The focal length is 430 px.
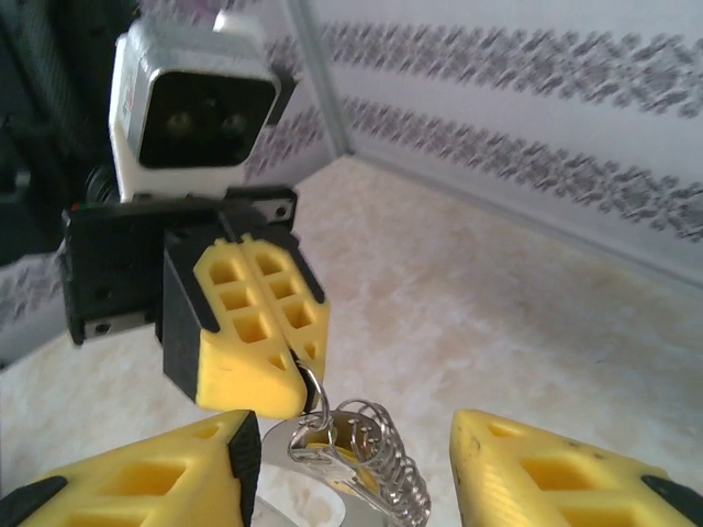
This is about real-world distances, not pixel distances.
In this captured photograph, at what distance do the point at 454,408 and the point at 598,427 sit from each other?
0.127m

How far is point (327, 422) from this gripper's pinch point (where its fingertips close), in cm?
5.4

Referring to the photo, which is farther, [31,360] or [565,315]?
[31,360]

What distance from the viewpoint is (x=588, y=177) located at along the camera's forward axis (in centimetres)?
51.0

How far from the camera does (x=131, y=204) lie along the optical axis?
0.512ft

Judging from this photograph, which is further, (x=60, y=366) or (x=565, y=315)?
(x=60, y=366)

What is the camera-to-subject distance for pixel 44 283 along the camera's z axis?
0.695 m

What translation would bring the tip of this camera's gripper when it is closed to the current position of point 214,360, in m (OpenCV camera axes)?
(-0.044, -0.006, 0.043)

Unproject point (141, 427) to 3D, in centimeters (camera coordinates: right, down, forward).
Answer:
(-25.4, 19.2, 51.6)

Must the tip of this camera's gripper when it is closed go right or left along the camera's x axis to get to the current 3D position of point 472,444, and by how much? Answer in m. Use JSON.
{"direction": "right", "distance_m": 0.021}

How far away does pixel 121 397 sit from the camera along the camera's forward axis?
55.9cm

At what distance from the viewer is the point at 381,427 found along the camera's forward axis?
15.6 cm

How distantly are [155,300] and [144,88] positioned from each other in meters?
0.090

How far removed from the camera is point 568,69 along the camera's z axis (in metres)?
0.455

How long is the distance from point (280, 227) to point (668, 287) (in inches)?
18.49

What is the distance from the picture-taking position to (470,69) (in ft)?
1.826

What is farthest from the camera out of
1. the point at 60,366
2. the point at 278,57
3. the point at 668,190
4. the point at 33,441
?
the point at 278,57

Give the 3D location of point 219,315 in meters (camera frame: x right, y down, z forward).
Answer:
(-0.043, 0.015, 0.140)

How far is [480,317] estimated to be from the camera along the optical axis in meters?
0.500

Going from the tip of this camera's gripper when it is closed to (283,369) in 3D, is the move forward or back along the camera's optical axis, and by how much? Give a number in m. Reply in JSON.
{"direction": "forward", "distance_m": 0.046}

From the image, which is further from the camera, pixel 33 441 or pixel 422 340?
pixel 33 441

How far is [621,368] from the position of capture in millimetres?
413

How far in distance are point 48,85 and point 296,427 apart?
0.571 feet

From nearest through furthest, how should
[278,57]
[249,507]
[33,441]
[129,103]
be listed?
[249,507], [129,103], [33,441], [278,57]

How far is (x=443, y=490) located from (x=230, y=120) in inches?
14.12

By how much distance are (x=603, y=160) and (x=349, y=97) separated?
482 millimetres

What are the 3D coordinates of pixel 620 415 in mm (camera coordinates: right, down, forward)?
(240, 132, 383)
